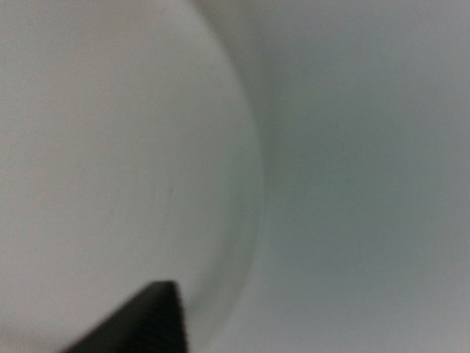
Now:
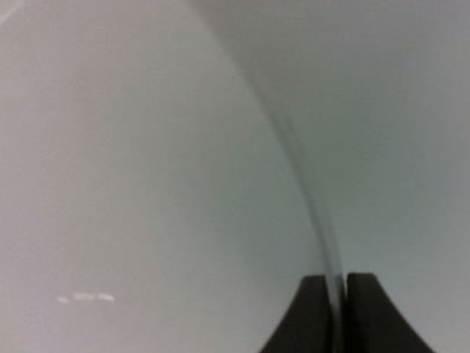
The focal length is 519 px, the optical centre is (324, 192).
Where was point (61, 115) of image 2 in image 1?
out of view
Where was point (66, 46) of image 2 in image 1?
out of view
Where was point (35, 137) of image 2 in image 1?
out of view
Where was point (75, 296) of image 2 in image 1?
out of view
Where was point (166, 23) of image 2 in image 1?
out of view
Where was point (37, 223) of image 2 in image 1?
out of view
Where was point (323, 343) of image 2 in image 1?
on the gripper
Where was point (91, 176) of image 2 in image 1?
out of view
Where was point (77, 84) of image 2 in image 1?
out of view
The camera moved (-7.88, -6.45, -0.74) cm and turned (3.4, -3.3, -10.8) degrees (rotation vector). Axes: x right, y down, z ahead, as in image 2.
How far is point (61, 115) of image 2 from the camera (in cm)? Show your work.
In image 1: out of view, so can't triangulate
Estimated depth: about 17.4 cm
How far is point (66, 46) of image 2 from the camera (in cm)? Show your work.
In image 1: out of view, so can't triangulate
Estimated depth: about 16.6 cm
